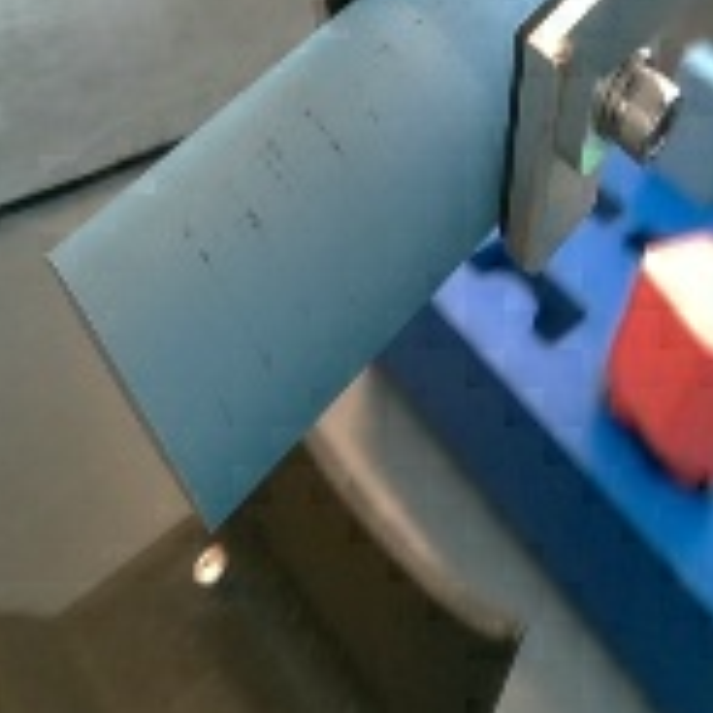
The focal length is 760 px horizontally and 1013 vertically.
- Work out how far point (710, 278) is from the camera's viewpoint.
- approximately 0.263 m
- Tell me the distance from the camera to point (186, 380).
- approximately 0.111 m
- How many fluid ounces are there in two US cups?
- There are 16 US fluid ounces in two US cups.
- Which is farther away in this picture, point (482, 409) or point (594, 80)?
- point (482, 409)
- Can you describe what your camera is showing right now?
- A smooth blue-grey plate with small dark marks slants across the view beside a metal bracket with a bolt, with a blue surface and a red block to the right.
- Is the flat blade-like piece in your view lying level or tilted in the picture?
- It is tilted, slanting diagonally across the picture.
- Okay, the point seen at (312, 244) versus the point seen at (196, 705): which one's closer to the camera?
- the point seen at (312, 244)
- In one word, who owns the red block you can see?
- Unknown
